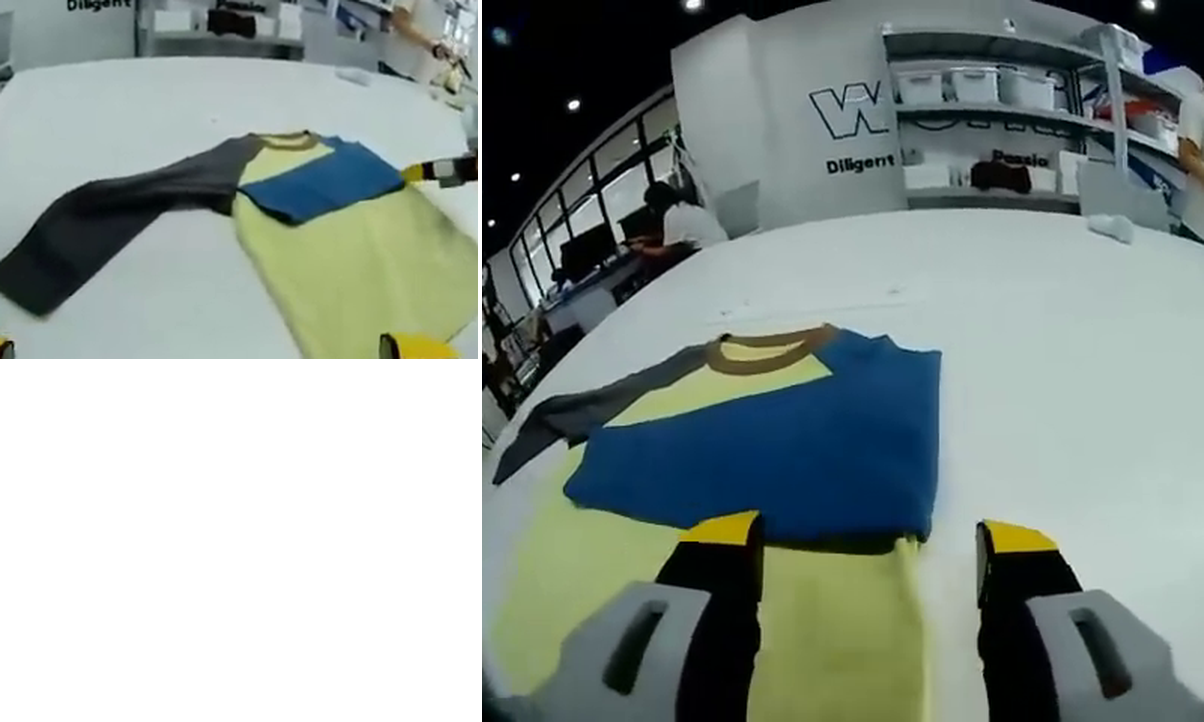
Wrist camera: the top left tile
**What distance separates the round white table at (159, 350) from the camera (centimetres)?**
around 21.8 centimeters

**Length of the straight line joining the spot at (384, 235) and the round white table at (159, 350) (centimetres)?**
around 30.5 centimeters

**Ranking the spot at (29, 252) and the spot at (386, 176) by distance from the camera, which comes out farther?**
the spot at (386, 176)

**Of the spot at (48, 165) and the spot at (283, 263), which lies nearer to the camera?**
the spot at (283, 263)

**The spot at (408, 216) vs the spot at (250, 235): is the first one nearer the camera?**
no

**What's the distance between the spot at (283, 263) and the spot at (48, 165) (centimetres)?**
around 35.0 centimeters

